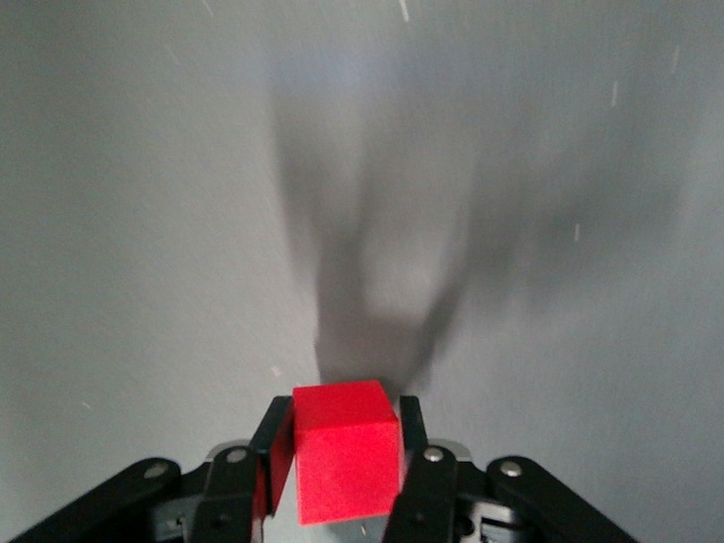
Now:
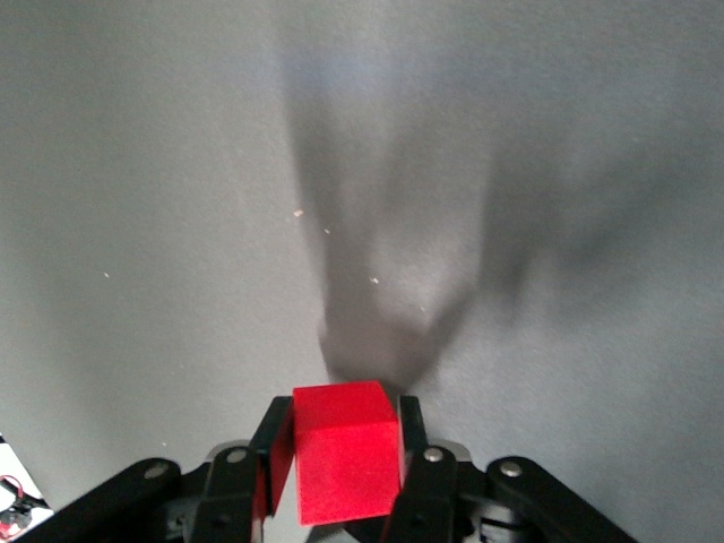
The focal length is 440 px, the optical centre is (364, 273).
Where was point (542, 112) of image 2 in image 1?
[460, 325]
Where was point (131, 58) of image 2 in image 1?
[144, 251]
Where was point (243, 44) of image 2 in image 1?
[242, 256]
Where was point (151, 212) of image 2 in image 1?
[142, 360]
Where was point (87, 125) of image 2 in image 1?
[93, 291]
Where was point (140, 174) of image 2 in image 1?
[138, 332]
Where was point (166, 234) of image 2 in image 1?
[155, 378]
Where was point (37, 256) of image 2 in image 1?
[16, 386]
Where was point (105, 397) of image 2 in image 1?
hidden
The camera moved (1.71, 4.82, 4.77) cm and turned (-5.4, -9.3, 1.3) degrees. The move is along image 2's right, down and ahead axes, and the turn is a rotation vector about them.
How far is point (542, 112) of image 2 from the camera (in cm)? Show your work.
Match in image 1: (460, 325)
Lens distortion: small
Without the rotation = (460, 325) rotated by (5.4, 9.3, -1.3) degrees = (538, 282)
Parallax in y = 282 − 112 = 170 px
Pixels from centre = 282 − 273 = 9 px
Depth = (focal length × move down − pixels from centre × move ahead) / parallax = (440 × 4.82 − 9 × 4.77) / 170 = (2120.8 − 42.93) / 170 = 2077.87 / 170 = 12.2 cm
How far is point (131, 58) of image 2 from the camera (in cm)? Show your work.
Match in image 1: (144, 251)
Lens distortion: small
Without the rotation = (144, 251) rotated by (5.4, 9.3, -1.3) degrees = (225, 216)
Parallax in y = 216 − 58 = 158 px
Pixels from centre = 216 − 273 = -57 px
Depth = (focal length × move down − pixels from centre × move ahead) / parallax = (440 × 4.82 − (-57) × 4.77) / 158 = (2120.8 − (-271.89)) / 158 = 2392.69 / 158 = 15.1 cm
